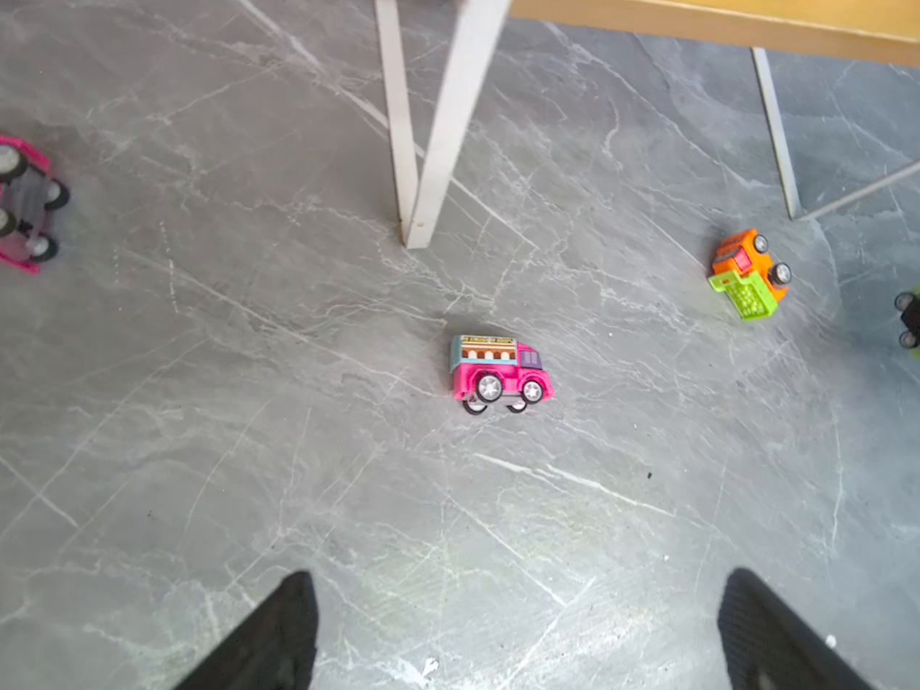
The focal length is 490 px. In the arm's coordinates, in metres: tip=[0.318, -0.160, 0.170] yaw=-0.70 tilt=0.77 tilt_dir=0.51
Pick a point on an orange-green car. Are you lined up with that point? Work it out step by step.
Orange-green car: at (752, 278)
Going straight down, the gripper lands at: (412, 511)
Error right in the picture ≈ 0.197 m
Error up in the picture ≈ 0.123 m
Picture right, in the arm's axes = (cos(yaw), sin(yaw)) = (cos(-0.70), sin(-0.70)) = (0.765, -0.644)
Picture up, in the arm's axes = (-sin(yaw), cos(yaw)) = (0.644, 0.765)
Move = error right · picture right + error up · picture up = 0.197 · (0.765, -0.644) + 0.123 · (0.644, 0.765) = (0.230, -0.033) m
New position = tip + move = (0.318, -0.160) + (0.230, -0.033) = (0.548, -0.193) m
Distance to move = √(0.230² + (-0.033)²) = 0.232 m
Lined up (within 0.02 m)? 0.232 ≥ 0.02, so no
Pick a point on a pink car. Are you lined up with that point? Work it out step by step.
Pink car: at (494, 366)
Going straight down, the gripper lands at: (412, 511)
Error right in the picture ≈ 0.033 m
Error up in the picture ≈ 0.065 m
Picture right, in the arm's axes = (cos(yaw), sin(yaw)) = (cos(-0.70), sin(-0.70)) = (0.765, -0.644)
Picture up, in the arm's axes = (-sin(yaw), cos(yaw)) = (0.644, 0.765)
Move = error right · picture right + error up · picture up = 0.033 · (0.765, -0.644) + 0.065 · (0.644, 0.765) = (0.067, 0.028) m
New position = tip + move = (0.318, -0.160) + (0.067, 0.028) = (0.385, -0.132) m
Distance to move = √(0.067² + 0.028²) = 0.073 m
Lined up (within 0.02 m)? 0.073 ≥ 0.02, so no
